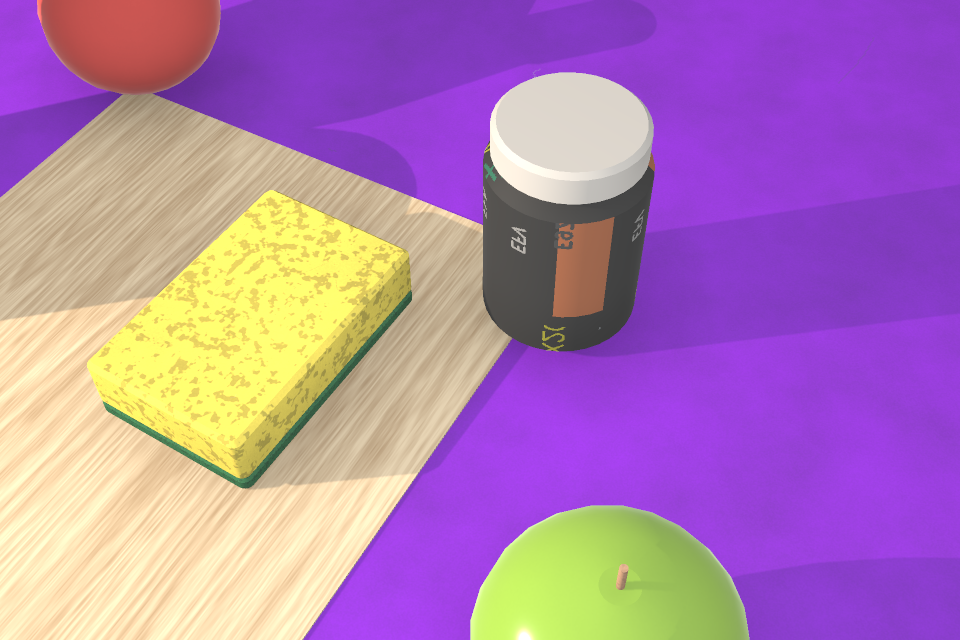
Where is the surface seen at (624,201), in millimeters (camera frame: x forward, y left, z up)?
(397, -50, 41)

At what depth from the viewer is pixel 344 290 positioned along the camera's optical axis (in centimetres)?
43.7

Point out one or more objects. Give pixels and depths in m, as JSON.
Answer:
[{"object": "jar", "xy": [565, 209], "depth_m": 0.392}]

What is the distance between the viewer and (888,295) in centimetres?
47.5

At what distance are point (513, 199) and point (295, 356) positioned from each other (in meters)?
0.10

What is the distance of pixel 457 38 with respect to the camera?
1.932 feet

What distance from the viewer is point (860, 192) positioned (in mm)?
515

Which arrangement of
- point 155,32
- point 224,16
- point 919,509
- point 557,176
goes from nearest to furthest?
point 557,176, point 919,509, point 155,32, point 224,16

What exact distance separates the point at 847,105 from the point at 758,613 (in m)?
0.28

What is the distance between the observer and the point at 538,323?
1.432 feet

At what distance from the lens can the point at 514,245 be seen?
16.19 inches

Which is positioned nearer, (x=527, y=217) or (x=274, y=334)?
(x=527, y=217)

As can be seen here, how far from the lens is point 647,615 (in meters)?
0.30

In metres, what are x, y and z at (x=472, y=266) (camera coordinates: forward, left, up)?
(0.485, 0.003, 0.023)

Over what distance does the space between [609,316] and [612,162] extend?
0.08 m

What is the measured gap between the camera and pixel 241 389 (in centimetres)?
40.6

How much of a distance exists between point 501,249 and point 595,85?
6.8 cm

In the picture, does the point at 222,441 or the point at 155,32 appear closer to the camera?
the point at 222,441
